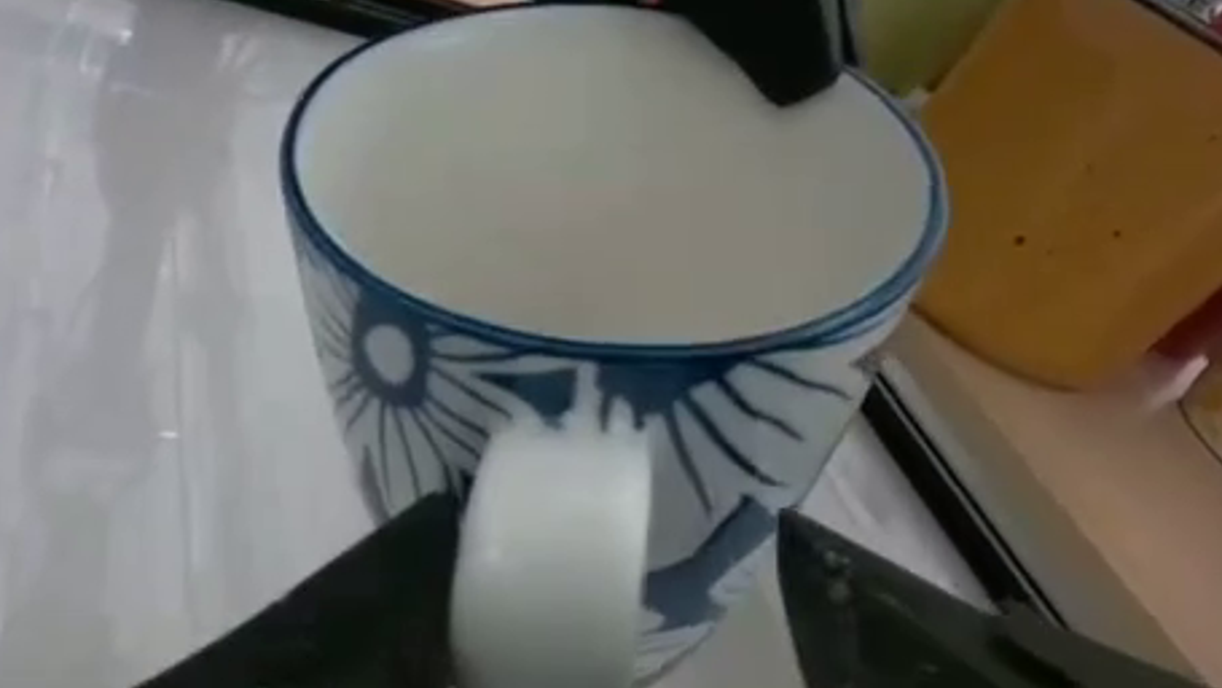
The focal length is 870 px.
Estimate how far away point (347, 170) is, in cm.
12.4
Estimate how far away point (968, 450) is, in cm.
23.8
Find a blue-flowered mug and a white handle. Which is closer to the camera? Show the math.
Blue-flowered mug: pixel (616, 248), depth ≈ 14.5 cm
White handle: pixel (557, 511), depth ≈ 9.0 cm
Depths: 9.0 < 14.5
Answer: white handle
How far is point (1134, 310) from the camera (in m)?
0.238
